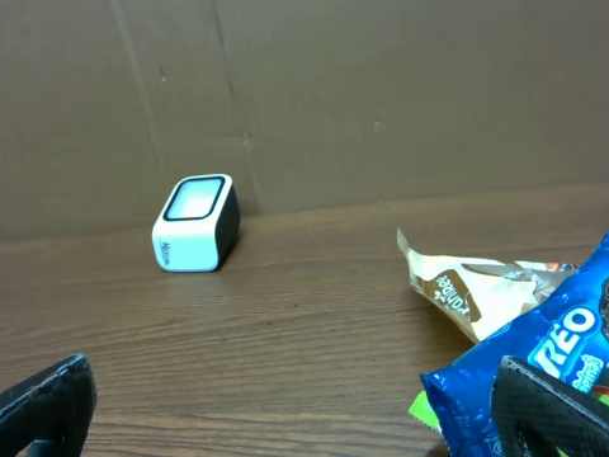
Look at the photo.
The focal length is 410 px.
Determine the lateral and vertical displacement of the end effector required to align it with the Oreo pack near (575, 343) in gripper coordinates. right: 15.1 cm / down: 7.6 cm
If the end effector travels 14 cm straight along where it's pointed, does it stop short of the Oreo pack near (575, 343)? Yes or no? no
